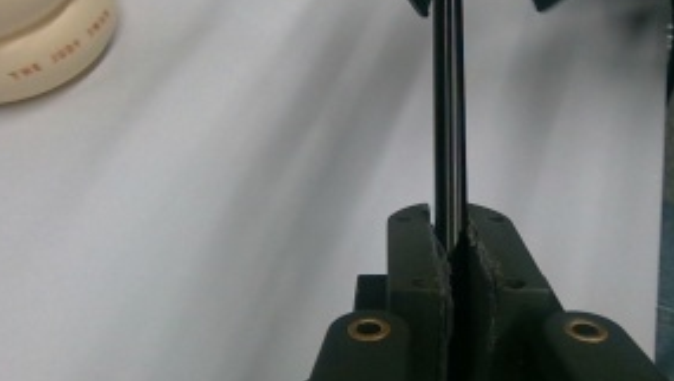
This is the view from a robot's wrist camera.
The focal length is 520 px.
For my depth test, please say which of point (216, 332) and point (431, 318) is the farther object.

point (216, 332)

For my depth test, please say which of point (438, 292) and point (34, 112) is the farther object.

point (34, 112)

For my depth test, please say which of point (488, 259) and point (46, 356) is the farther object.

point (46, 356)

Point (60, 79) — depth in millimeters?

253

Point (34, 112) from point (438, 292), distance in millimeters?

240

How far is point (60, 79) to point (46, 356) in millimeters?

127

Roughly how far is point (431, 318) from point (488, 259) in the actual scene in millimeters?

15

